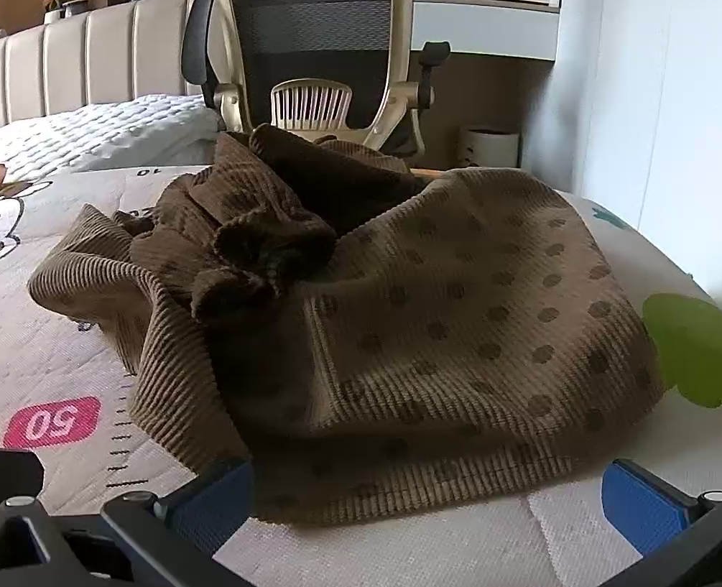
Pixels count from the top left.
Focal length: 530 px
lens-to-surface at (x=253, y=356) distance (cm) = 21.3
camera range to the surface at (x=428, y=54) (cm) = 122.8
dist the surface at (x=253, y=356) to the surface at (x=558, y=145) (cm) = 151.3
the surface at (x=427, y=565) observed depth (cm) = 16.4
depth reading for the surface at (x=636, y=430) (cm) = 21.5
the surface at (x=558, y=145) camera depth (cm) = 150.3
